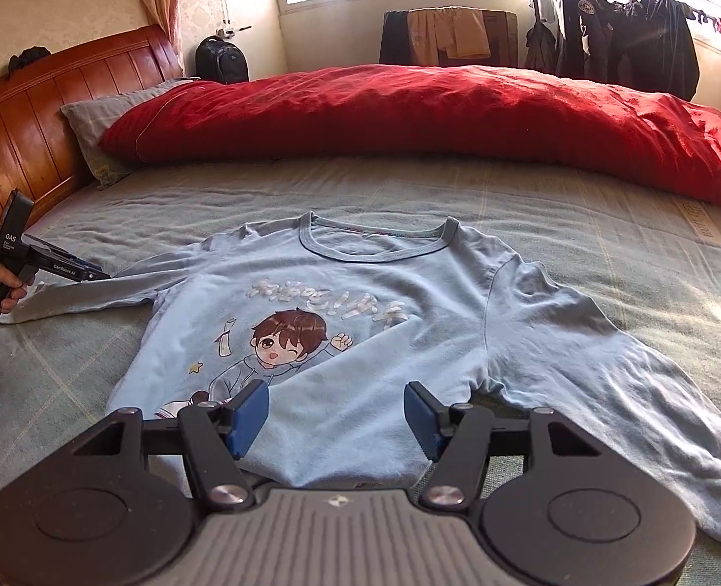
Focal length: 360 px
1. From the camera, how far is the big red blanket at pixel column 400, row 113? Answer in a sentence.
The big red blanket at pixel column 400, row 113 has a depth from the camera of 24.1 inches.
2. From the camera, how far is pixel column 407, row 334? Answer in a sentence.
Pixel column 407, row 334 has a depth from the camera of 11.4 inches.
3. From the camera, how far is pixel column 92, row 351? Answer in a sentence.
Pixel column 92, row 351 has a depth from the camera of 12.7 inches.
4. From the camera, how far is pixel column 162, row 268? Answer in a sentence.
Pixel column 162, row 268 has a depth from the camera of 17.2 inches.
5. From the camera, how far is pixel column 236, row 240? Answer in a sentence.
Pixel column 236, row 240 has a depth from the camera of 18.9 inches.
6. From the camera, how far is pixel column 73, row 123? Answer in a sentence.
Pixel column 73, row 123 has a depth from the camera of 35.0 inches.
